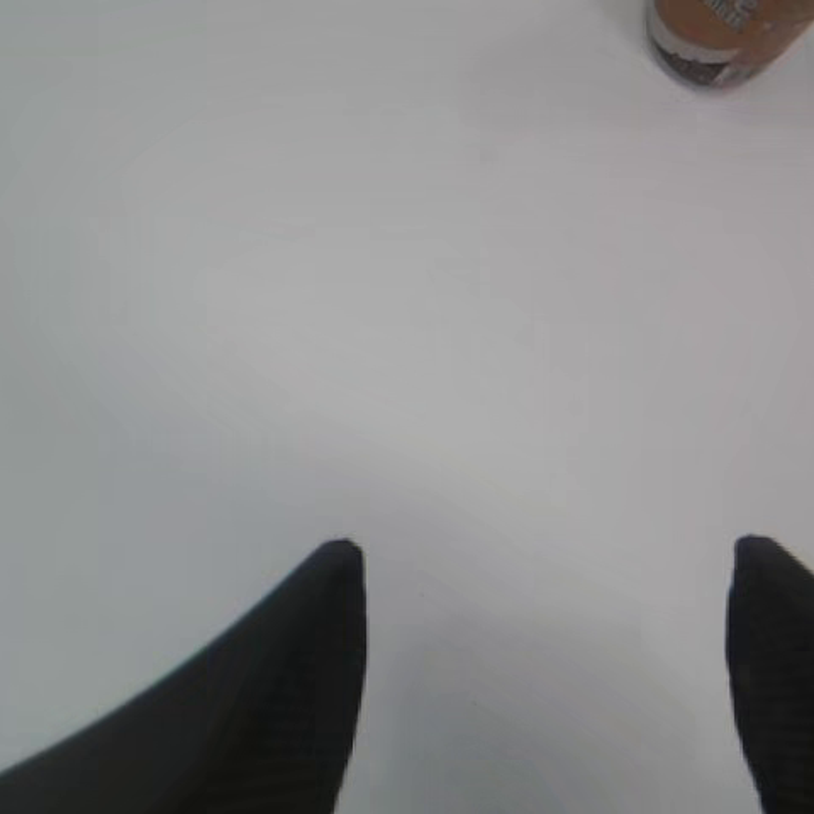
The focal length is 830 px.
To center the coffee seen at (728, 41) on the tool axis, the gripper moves 0.06m to the right and 0.08m up.
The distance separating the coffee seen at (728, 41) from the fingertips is 0.24m.
